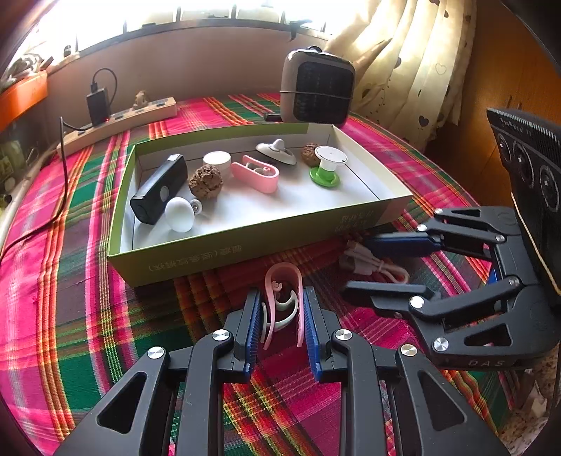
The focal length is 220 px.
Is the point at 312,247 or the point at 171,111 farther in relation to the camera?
the point at 171,111

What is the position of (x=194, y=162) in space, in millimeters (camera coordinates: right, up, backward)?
(-93, 82, -210)

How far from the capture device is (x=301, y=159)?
0.784ft

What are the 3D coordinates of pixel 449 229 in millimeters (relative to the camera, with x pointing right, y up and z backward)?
(115, 6, -115)

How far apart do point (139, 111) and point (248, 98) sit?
255 millimetres

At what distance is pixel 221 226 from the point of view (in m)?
0.16

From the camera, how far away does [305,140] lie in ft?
0.82

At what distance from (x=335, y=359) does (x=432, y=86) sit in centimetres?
97.9

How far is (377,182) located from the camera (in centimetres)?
20.9

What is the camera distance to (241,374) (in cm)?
6.5

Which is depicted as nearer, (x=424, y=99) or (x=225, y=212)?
(x=225, y=212)

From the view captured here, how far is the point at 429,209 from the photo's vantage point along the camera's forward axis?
0.740ft

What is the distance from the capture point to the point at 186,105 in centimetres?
36.4

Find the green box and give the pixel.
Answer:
(245, 250)

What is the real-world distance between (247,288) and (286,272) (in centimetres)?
2.8

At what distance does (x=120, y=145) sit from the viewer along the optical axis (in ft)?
0.79

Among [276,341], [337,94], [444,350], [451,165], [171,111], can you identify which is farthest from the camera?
[451,165]

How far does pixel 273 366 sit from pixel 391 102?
84.2 cm

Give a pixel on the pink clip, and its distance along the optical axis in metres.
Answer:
(283, 298), 0.118 metres
